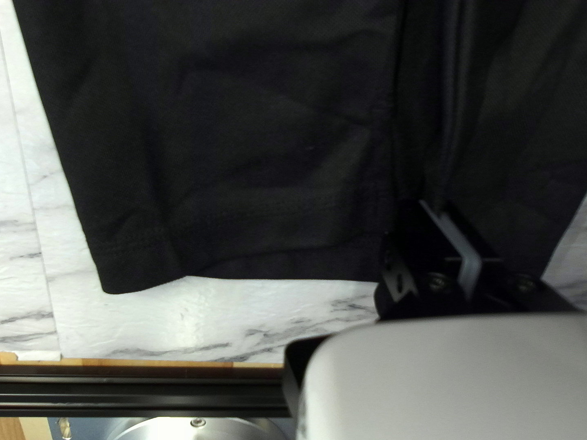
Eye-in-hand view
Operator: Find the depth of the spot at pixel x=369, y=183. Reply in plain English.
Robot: I'd say 7.2 in.
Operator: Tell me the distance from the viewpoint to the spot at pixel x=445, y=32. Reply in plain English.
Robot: It's roughly 6.1 in from the lens.
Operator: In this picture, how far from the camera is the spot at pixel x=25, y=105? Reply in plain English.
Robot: 6.1 in.
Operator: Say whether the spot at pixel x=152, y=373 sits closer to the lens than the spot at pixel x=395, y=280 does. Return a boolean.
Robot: false
